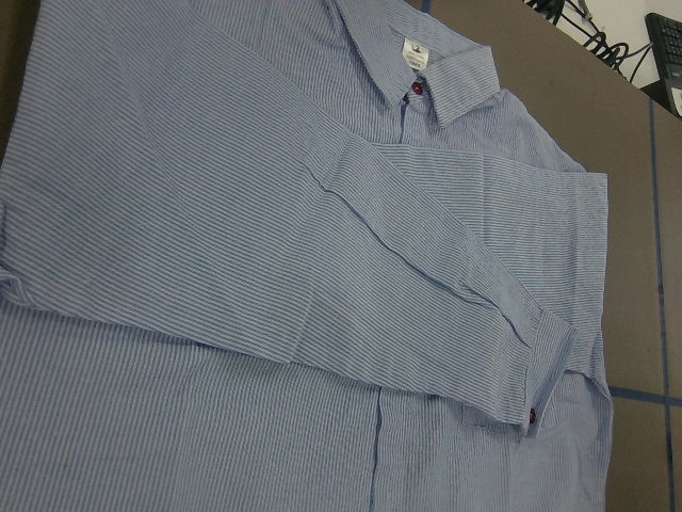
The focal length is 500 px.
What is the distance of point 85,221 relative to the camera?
0.267 meters

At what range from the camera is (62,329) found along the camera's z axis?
0.253 meters

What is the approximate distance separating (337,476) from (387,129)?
26.0 cm

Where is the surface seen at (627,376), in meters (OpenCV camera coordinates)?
(0.308, 0.126, 0.533)

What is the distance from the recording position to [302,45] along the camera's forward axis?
1.206 ft

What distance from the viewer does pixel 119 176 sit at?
0.281 meters

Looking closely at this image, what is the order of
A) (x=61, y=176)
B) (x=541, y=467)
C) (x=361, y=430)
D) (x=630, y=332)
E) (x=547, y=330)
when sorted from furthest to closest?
(x=630, y=332) → (x=547, y=330) → (x=541, y=467) → (x=361, y=430) → (x=61, y=176)

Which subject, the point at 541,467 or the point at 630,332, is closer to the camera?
the point at 541,467

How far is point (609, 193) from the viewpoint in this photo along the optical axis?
1.886 feet

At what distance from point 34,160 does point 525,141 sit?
0.422 m

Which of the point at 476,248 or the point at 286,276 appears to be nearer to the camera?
the point at 286,276

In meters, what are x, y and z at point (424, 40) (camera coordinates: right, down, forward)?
(0.074, -0.194, 0.440)

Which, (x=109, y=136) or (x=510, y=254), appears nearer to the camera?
(x=109, y=136)

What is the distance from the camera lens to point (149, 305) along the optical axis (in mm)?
274

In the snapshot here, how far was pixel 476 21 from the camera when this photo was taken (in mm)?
490

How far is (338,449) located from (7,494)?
0.181 meters

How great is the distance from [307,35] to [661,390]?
1.771 feet

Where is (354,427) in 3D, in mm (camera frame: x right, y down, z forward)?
(9, 113, 332)

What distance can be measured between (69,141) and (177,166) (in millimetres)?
58

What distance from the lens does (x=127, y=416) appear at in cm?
26.1

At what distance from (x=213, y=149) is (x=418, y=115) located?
18.7 cm

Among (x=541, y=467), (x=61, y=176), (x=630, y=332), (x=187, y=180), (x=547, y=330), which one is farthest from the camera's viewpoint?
(x=630, y=332)

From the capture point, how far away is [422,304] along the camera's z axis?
15.10 inches
